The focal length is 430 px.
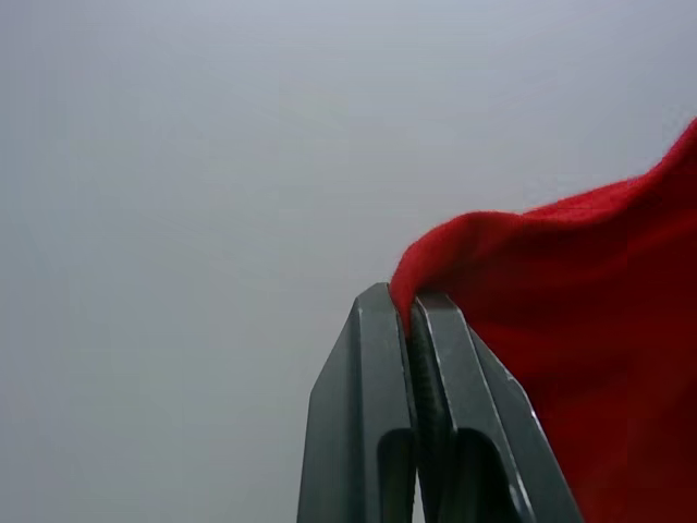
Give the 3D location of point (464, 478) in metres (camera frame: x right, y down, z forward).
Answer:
(0.017, 0.032, 0.063)

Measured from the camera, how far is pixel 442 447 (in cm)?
6.3

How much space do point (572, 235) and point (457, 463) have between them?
0.188 ft

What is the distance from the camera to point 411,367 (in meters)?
0.077

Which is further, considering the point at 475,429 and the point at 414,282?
the point at 414,282

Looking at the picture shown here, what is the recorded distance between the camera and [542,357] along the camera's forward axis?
10.3 centimetres

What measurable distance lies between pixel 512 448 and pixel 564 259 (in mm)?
52

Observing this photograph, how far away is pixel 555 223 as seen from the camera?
0.092 metres

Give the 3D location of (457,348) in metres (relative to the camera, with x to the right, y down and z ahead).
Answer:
(0.018, 0.014, 0.070)

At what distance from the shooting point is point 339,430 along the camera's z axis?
0.062 meters

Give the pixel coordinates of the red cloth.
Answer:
(589, 327)

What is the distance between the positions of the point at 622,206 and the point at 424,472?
74 mm

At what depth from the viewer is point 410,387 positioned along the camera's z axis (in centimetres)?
6.6

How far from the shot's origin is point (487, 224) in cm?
9.0

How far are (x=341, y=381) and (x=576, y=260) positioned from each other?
63 mm

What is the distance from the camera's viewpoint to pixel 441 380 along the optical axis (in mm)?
66
